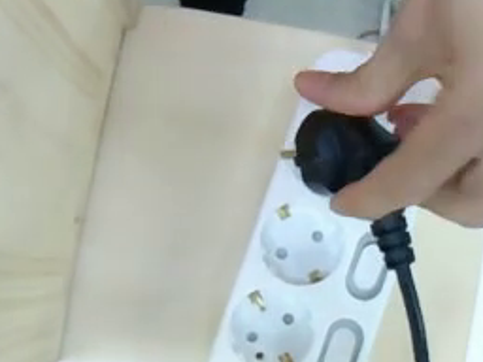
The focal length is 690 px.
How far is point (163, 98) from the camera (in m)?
0.348
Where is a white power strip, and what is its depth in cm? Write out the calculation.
Position in the image: (304, 312)
Edges: (237, 277), (379, 325)
Apparent size = √((379 − 237)² + (325 − 277)²) = 150 px
Physical size ≈ 6.7 cm
Distance = focal length × physical size / apparent size = 690 × 6.7 / 150 = 30.8 cm
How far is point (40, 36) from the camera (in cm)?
23.0
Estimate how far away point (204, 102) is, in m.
0.349
